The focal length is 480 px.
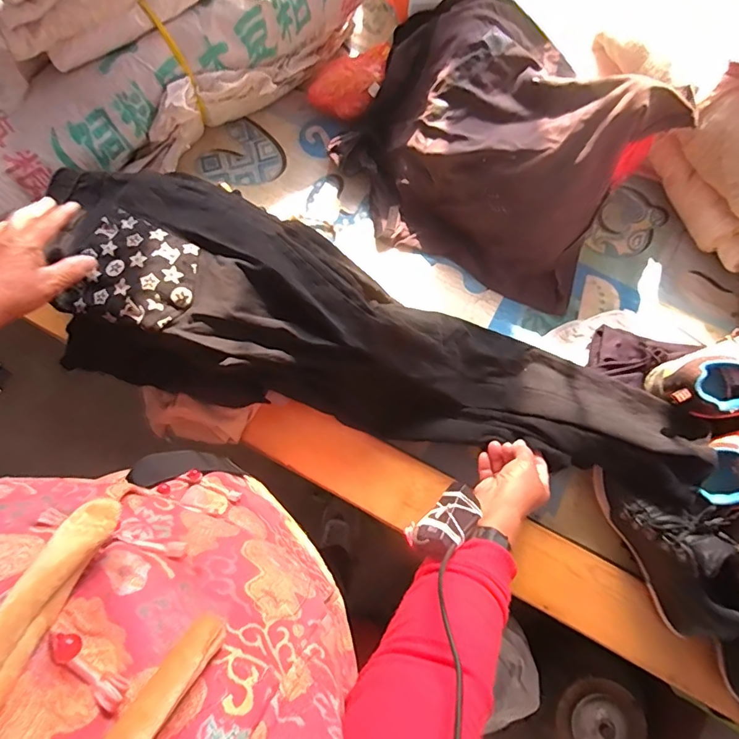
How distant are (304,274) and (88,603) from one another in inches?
15.77

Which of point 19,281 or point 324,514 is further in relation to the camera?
point 324,514

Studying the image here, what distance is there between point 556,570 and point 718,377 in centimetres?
33.2

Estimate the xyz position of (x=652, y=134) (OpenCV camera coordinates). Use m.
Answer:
(0.380, -0.316, 0.645)

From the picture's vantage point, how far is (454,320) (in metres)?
0.656

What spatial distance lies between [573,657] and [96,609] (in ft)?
3.442

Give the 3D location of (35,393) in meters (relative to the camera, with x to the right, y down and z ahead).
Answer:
(-1.083, 0.077, 1.559)

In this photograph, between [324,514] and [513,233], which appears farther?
[324,514]

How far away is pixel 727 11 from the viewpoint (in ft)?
2.534

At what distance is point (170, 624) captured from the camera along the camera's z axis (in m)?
0.245

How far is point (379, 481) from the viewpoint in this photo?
0.646 metres

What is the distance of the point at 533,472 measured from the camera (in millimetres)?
548

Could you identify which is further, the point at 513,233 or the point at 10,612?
the point at 513,233

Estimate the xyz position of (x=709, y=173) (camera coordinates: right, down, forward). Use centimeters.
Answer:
(51.1, -29.4, 72.2)

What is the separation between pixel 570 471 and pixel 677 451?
0.446ft

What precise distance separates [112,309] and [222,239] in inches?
5.59

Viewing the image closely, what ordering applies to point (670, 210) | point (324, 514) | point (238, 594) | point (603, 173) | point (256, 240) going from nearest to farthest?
point (238, 594) < point (256, 240) < point (603, 173) < point (670, 210) < point (324, 514)

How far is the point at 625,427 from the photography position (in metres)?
0.608

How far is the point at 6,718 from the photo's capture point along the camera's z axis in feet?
0.559

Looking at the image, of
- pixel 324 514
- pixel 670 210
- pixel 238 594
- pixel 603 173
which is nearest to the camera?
pixel 238 594

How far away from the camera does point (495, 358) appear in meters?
0.668

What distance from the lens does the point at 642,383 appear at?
679 mm

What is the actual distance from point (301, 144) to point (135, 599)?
769 millimetres
